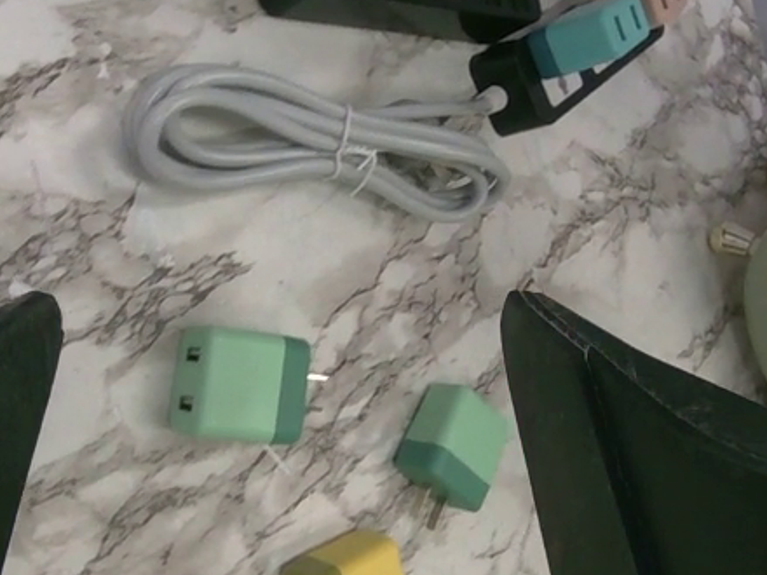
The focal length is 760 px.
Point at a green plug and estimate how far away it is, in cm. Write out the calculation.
Position in the image: (239, 387)
Endpoints: (172, 379), (306, 392)
Span in pixels = √((306 - 172)² + (392 - 379)²) = 135 px
Actual span ≈ 5.1 cm
Depth = focal length · actual span / span in pixels = 760 · 5.1 / 135 = 28.7 cm
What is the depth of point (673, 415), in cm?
8.6
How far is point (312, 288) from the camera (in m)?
0.333
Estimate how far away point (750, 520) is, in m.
0.068
